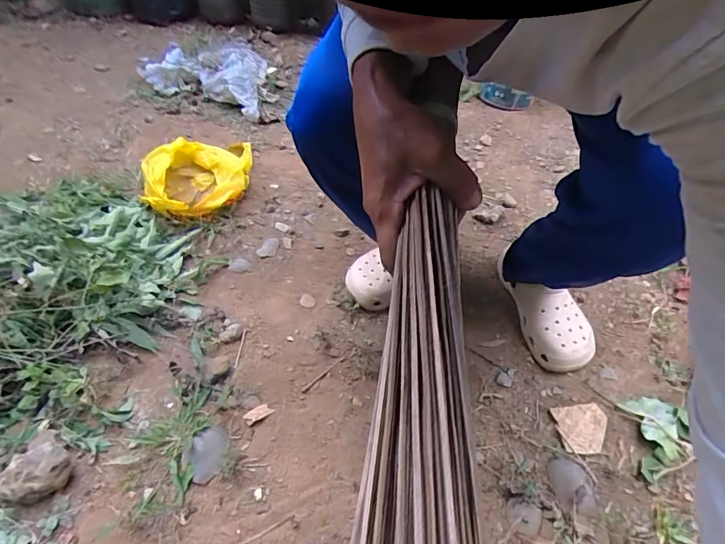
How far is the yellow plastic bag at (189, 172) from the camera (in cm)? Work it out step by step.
Edge pixels: (140, 169), (251, 169)
Actual size ≈ 21.8 cm
Apparent size = 251 - 140 = 111 px
Focal length ≈ 420 px
Depth = focal length × actual size / apparent size = 420 × 21.8 / 111 = 82.5 cm
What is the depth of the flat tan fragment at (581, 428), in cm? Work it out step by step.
Edge pixels: (553, 418), (607, 418)
Actual size ≈ 7.4 cm
Apparent size = 607 - 553 = 54 px
Depth = focal length × actual size / apparent size = 420 × 7.4 / 54 = 57.6 cm
